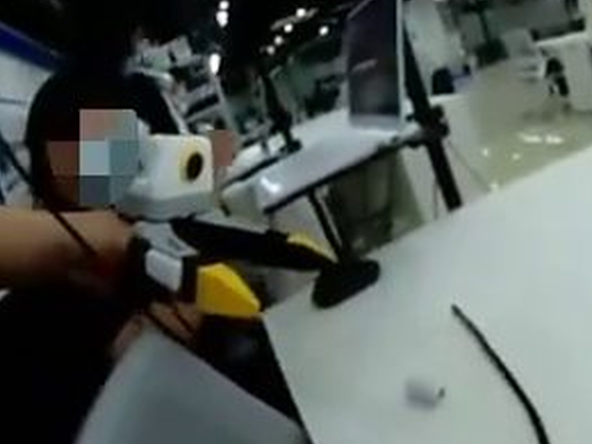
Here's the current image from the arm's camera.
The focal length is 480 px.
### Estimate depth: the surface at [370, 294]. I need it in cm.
Depth: 59.6 centimeters.

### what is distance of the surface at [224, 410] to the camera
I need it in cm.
37.8 centimeters, roughly.

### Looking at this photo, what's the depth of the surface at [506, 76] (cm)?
It's 482.9 centimeters away.

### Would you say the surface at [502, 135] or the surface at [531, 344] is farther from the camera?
The surface at [502, 135], I'd say.

